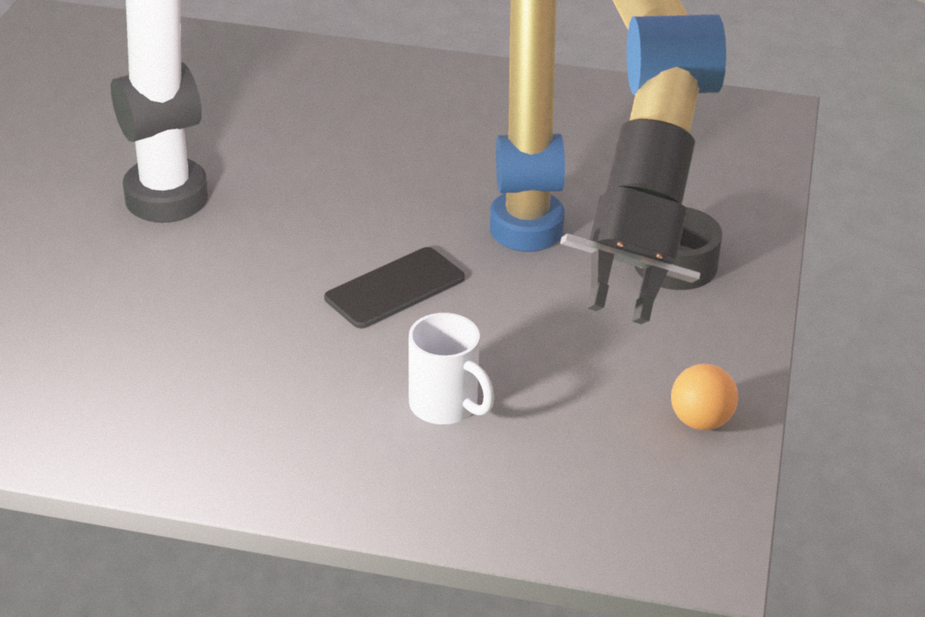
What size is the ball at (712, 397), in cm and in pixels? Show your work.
Physical size ≈ 6.5 cm
Opposite edges: (671, 397), (737, 397)
Size in pixels = 737 - 671 = 66 px
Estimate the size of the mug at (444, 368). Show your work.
Physical size ≈ 11.1 cm
Opposite edges: (431, 314), (457, 421)
Size in pixels = √((457 - 431)² + (421 - 314)²) = 110 px
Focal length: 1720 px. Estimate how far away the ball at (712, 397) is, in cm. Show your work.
Depth = focal length × physical size / size in pixels = 1720 × 6.5 / 66 = 169.4 cm
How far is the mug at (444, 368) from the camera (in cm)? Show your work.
Depth = focal length × physical size / size in pixels = 1720 × 11.1 / 110 = 173.6 cm
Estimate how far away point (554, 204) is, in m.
1.992
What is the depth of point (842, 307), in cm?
340.5
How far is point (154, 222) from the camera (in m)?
2.011
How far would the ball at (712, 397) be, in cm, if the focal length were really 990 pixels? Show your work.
Depth = focal length × physical size / size in pixels = 990 × 6.5 / 66 = 97.5 cm
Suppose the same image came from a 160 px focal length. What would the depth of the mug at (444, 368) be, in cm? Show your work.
Depth = focal length × physical size / size in pixels = 160 × 11.1 / 110 = 16.1 cm
